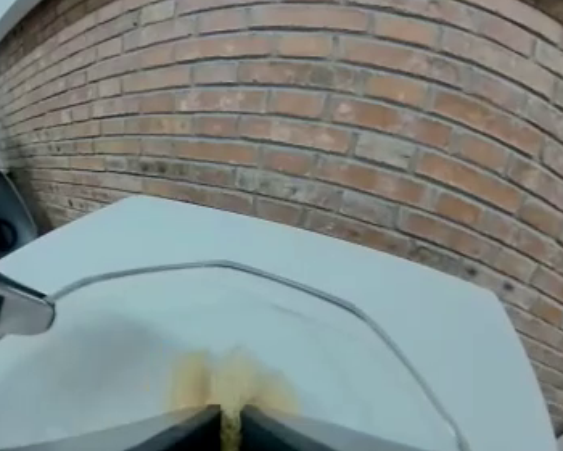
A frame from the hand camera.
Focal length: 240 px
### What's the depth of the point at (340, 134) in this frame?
50.5cm

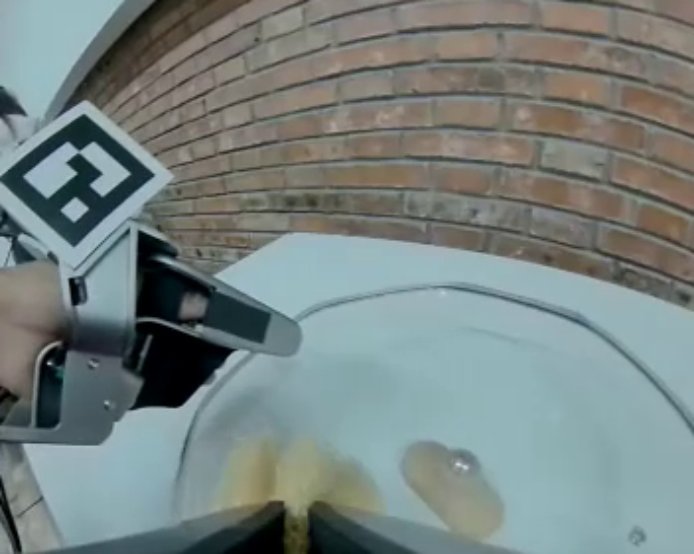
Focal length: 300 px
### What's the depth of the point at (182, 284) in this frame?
14.2cm

